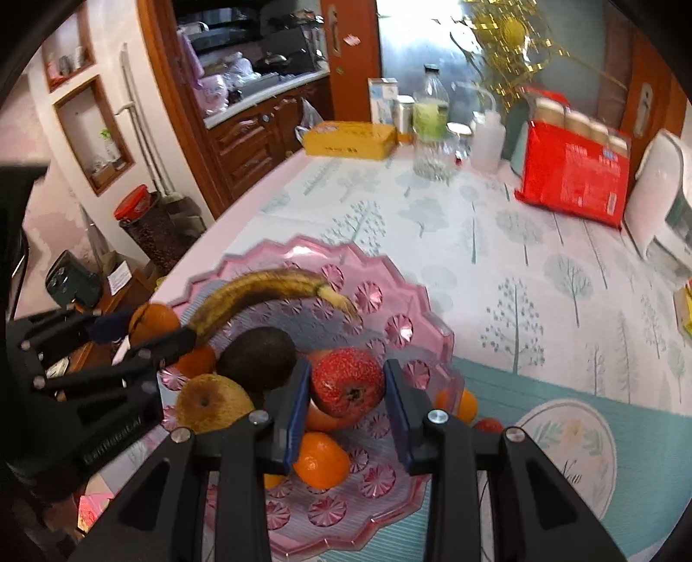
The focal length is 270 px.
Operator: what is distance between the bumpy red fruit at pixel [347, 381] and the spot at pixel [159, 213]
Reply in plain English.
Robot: 130.6 centimeters
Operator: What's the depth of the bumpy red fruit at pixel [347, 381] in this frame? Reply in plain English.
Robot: 10.3 centimeters, roughly.
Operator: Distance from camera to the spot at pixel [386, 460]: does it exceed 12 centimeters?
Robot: Yes
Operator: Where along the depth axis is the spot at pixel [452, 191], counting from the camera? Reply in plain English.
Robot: I'd say 40.3 centimeters.
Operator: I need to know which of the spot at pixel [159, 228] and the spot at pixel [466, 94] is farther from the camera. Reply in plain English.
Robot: The spot at pixel [159, 228] is farther.
